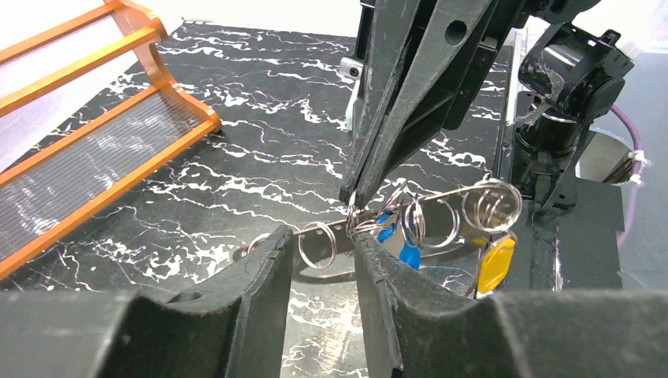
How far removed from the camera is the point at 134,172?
46.5 cm

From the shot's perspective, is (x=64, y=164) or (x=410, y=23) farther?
(x=64, y=164)

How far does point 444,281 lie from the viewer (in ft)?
1.126

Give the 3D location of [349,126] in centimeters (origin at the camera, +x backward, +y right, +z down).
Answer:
(-48.7, 3.1, -9.4)

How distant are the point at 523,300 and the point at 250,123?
0.534 m

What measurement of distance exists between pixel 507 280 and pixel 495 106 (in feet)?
0.895

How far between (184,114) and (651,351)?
60.4 cm

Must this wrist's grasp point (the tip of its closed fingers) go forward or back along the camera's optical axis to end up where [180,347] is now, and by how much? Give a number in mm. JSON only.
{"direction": "back", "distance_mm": 105}

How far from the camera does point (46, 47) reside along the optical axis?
45.4 cm

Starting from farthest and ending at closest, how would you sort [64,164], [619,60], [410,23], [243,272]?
1. [64,164]
2. [619,60]
3. [410,23]
4. [243,272]

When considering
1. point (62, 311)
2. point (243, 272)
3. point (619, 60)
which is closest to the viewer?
point (62, 311)

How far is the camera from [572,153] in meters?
0.409

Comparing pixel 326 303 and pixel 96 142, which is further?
pixel 96 142

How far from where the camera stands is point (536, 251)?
353mm

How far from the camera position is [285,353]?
1.041ft

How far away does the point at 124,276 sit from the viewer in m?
0.388

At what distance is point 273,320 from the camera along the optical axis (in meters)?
0.096

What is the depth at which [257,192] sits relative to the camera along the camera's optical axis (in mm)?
443

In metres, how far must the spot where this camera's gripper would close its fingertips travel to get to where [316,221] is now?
0.258

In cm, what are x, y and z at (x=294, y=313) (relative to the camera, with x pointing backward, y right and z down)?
(-33.7, -3.3, 12.0)

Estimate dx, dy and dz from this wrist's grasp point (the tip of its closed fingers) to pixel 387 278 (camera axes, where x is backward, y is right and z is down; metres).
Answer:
(0.063, 0.018, 0.004)

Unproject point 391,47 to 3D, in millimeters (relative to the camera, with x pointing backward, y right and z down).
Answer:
(-140, 26, -60)

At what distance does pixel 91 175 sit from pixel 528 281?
1.910 feet

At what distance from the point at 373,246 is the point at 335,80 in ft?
1.664

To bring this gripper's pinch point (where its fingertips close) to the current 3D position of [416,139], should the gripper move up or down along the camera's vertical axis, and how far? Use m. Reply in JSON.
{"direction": "up", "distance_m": 0.045}

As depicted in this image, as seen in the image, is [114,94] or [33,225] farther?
[114,94]

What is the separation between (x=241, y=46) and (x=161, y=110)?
0.226 meters
